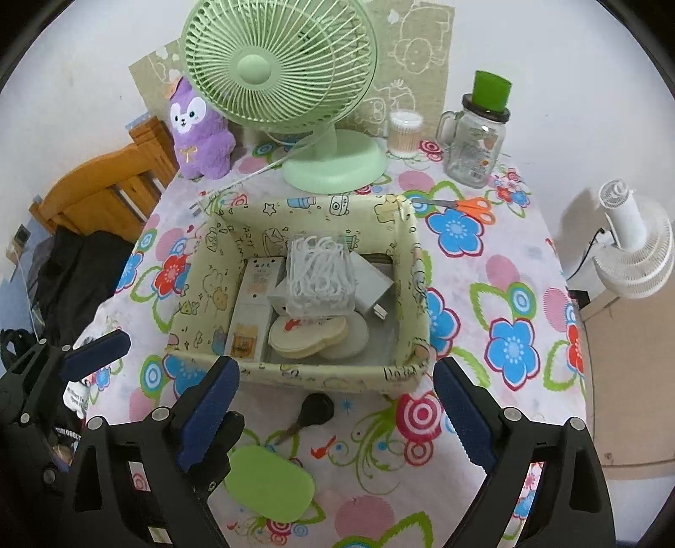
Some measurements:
The 3D distance between the point at x=280, y=394 and the point at x=439, y=176 comes to 386 mm.
Going straight from the point at x=221, y=283 to the point at x=393, y=302 covers 176 mm.
The Euclidean distance from the point at x=371, y=301 to the point at x=214, y=435 measures 189 mm.
The point at x=248, y=168 is at a depth of 421 mm.
Of the point at x=439, y=176 and the point at x=280, y=394, nearest the camera position is the point at x=280, y=394.
The distance from the camera to the point at x=221, y=283 is 243 mm.
The distance between the lens and the point at x=214, y=435 is 78 mm.
The depth of the point at x=393, y=302 is 265 mm.
